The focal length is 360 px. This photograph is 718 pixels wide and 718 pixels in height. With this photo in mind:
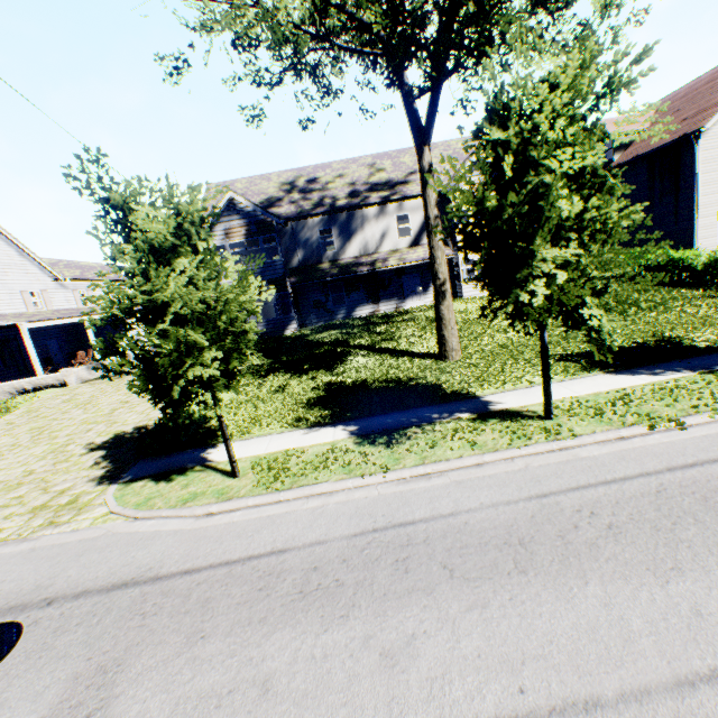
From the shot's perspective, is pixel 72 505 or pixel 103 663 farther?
pixel 72 505

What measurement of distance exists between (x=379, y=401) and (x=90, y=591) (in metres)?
7.61

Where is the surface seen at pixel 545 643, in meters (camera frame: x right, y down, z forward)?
(1.85, 2.81, 3.55)

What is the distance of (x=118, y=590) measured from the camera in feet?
17.4

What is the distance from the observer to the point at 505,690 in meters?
3.22

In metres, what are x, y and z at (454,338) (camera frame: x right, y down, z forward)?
(3.52, -0.76, 13.17)

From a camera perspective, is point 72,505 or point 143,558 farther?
point 72,505

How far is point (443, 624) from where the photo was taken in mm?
3926

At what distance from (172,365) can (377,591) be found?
4985 mm

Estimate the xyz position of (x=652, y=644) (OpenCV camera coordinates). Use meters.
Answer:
(2.75, 2.68, 3.37)

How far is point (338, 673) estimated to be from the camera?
3.62m

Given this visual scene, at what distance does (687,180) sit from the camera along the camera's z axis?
67.3ft

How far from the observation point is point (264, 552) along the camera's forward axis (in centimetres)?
557

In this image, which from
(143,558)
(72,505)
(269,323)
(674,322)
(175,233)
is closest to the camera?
(143,558)

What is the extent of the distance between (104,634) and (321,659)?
118 inches

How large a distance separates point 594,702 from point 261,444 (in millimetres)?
7930

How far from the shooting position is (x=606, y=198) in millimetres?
6730

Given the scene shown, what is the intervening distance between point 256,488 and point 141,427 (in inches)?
293

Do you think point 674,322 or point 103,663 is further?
point 674,322

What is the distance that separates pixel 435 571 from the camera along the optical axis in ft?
15.2

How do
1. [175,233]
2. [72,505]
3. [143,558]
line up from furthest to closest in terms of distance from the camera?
1. [72,505]
2. [175,233]
3. [143,558]

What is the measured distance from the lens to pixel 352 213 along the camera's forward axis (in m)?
22.9

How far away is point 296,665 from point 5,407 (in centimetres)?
2310
